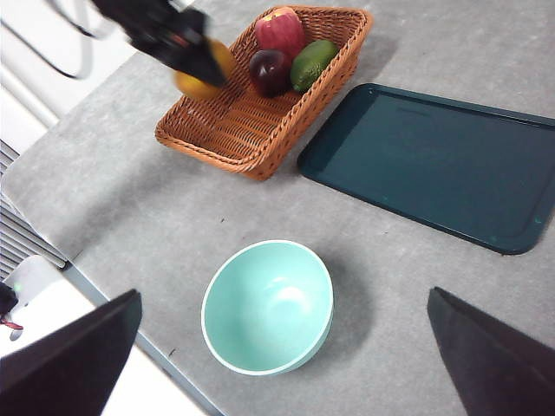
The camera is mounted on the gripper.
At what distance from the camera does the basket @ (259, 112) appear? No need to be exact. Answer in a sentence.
Looking through the camera, the basket @ (259, 112) is about 22 in away.
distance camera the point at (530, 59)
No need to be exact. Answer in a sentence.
Along the camera's viewing axis, the point at (530, 59) is 18 in out.
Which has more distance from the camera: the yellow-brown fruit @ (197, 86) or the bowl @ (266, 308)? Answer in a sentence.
In this photo, of the bowl @ (266, 308) and the yellow-brown fruit @ (197, 86), the more distant one is the yellow-brown fruit.
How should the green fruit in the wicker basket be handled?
Grip it gently around its sides so it isn't bruised.
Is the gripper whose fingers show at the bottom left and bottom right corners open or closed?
Open
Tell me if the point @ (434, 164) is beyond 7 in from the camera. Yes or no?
Yes.
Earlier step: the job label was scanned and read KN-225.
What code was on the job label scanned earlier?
KN-225
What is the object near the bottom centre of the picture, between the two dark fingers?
A pale mint-green bowl
